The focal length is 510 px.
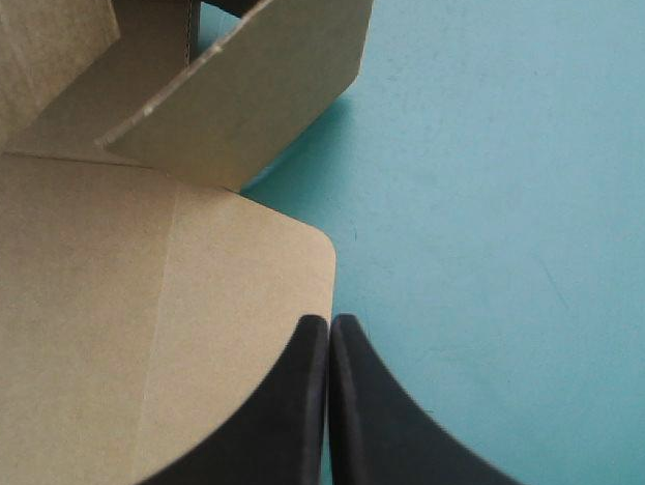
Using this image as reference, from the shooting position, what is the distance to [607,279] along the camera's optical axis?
0.306 m

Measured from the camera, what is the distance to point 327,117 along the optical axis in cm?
31.6

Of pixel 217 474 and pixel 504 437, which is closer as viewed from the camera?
pixel 217 474

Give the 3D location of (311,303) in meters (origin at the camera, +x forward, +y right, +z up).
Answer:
(0.292, -0.006, -0.034)

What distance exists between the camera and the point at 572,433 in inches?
11.58

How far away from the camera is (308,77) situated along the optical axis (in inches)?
8.99

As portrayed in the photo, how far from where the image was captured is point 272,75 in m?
0.204

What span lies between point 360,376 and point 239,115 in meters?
0.151

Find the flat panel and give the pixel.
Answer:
(117, 335)

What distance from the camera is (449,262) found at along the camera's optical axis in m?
0.305

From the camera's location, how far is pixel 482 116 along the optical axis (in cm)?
31.8

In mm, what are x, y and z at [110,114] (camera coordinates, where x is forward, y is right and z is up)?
(307, -128, 77)

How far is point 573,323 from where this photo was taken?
0.991 ft

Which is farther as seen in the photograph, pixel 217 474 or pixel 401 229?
pixel 401 229

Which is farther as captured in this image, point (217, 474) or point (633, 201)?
point (633, 201)

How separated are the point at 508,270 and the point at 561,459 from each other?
0.106 metres

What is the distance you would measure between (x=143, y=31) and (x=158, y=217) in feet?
0.402

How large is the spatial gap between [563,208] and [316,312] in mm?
162
